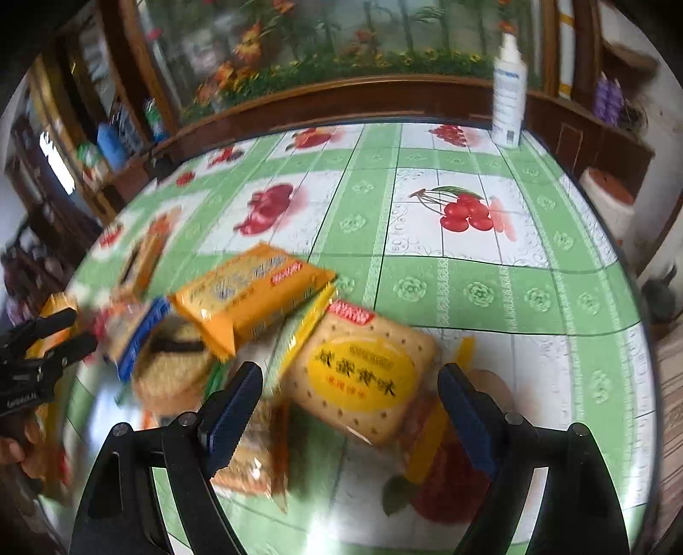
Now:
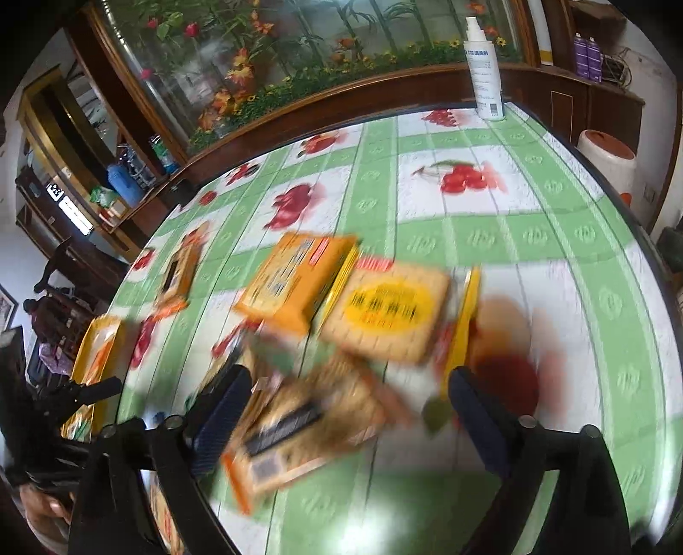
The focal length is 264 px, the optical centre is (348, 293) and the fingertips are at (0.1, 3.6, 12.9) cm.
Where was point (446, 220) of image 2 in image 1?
[442, 261]
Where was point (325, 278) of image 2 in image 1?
[283, 301]
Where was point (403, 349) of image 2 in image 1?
[370, 426]
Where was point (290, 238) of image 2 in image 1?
[262, 249]
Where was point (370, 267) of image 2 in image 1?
[346, 314]
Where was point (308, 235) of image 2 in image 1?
[281, 250]
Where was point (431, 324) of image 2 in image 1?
[407, 402]
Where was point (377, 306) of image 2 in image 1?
[348, 369]
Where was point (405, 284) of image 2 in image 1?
[385, 346]
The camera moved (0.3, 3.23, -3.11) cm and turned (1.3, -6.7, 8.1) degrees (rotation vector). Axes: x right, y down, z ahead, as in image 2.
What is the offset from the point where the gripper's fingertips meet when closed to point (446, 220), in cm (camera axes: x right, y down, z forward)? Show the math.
Match in image 1: (442, 261)
Lens distortion: too large to triangulate
Depth ≈ 20.8 cm
Right of the camera ≈ 8.4 cm
Down from the camera ≈ -6.3 cm
Offset = (right, down, depth) − fingertips = (8.4, -6.3, 20.8) − (0.1, 3.6, 12.9) = (8.3, -9.9, 7.9) cm
Between the fingers? no
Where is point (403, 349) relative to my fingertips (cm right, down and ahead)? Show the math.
Match in image 1: (370, 426)
Lens distortion: too large to triangulate
Depth ≈ 14.1 cm
Right of the camera = (x − centre x) × depth / focal length = (403 − 348) × 14.1 / 264 = 2.9 cm
Down from the camera = (y − centre y) × depth / focal length = (349 − 293) × 14.1 / 264 = 3.0 cm
Offset = (right, down, depth) − fingertips = (2.9, 3.0, 14.1) − (0.1, 3.6, 12.9) = (2.8, -0.6, 1.2) cm
Between the fingers? maybe
